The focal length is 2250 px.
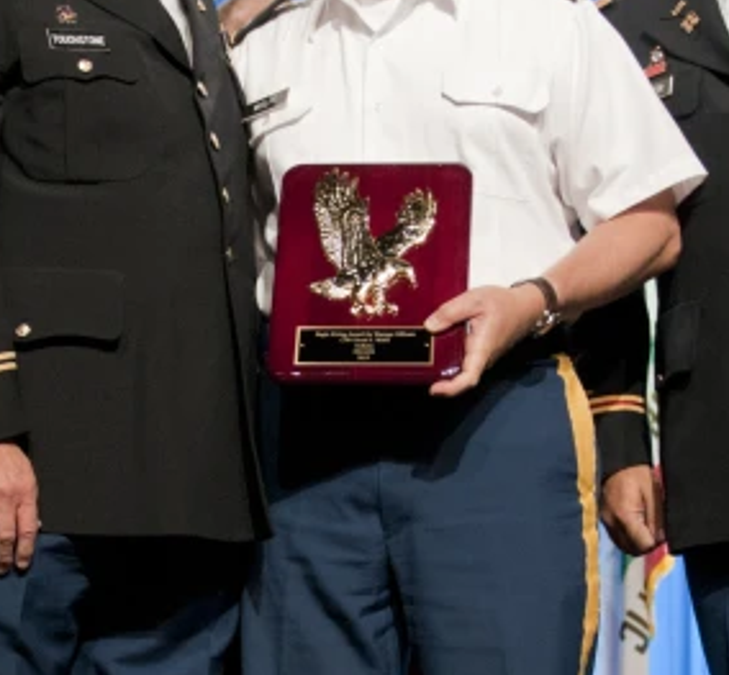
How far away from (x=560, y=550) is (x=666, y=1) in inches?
30.4

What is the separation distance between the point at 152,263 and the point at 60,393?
0.18 m

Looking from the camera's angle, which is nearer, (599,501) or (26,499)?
(26,499)

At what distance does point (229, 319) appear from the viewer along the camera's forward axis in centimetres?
252

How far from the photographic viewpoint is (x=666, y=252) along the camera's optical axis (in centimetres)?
266

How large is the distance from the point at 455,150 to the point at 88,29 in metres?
0.44

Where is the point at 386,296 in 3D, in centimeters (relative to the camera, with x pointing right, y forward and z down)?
(2, 243, -4)

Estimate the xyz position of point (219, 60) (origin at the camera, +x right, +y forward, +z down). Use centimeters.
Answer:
(-17, 266, -33)

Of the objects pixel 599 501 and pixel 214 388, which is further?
pixel 599 501

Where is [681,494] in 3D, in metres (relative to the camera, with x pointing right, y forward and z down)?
(0.38, 2.70, 0.19)

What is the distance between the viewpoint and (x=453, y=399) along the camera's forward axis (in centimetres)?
254

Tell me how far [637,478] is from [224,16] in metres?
1.09

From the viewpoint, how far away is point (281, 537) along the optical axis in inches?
100

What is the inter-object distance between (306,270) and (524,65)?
0.40m

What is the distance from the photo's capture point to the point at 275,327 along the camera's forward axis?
2441mm

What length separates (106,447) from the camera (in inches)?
95.9

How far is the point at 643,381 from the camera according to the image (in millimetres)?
2870

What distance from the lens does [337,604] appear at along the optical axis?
2.51 metres

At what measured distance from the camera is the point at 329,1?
8.89 ft

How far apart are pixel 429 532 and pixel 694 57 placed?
72cm
